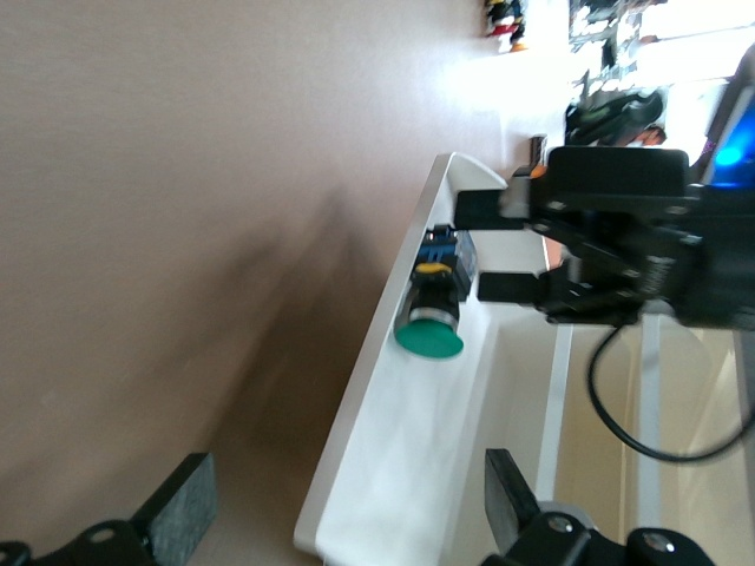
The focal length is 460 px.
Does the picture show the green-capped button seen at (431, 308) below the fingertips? No.
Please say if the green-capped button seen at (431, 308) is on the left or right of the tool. Right.
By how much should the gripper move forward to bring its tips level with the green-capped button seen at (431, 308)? 3.7 in.
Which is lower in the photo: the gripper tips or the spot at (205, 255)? The gripper tips.
